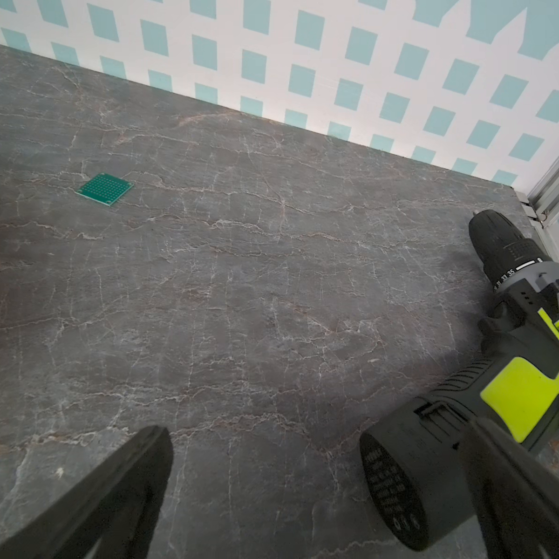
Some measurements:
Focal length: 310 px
### Tell me the sideways distance I'd have to cover to line up with the green chip at column 103, row 189.
17.7 centimetres left

### How far does the TCP still need to travel forward to reach the level of the green chip at column 103, row 189?
19.4 centimetres

### Gripper vs the green chip at column 103, row 189 in the camera picture: move up or move down to point straight at it?
up

